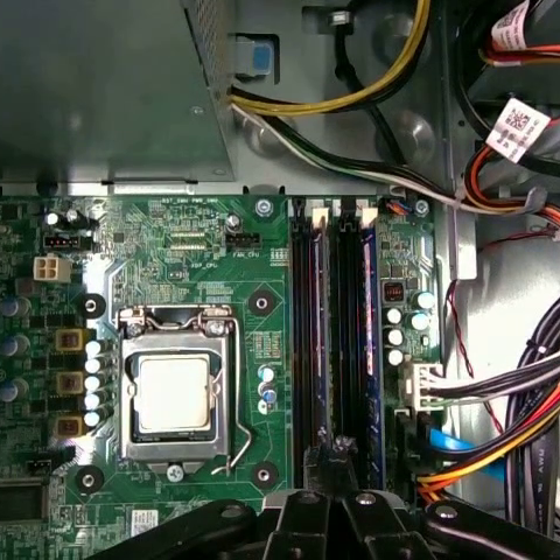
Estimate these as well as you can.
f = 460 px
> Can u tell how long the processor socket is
approximately 0.066 metres
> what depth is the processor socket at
approximately 0.197 metres
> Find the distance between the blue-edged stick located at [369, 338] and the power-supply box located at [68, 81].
approximately 0.138 metres
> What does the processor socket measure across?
approximately 0.047 metres
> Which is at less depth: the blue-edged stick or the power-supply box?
the power-supply box
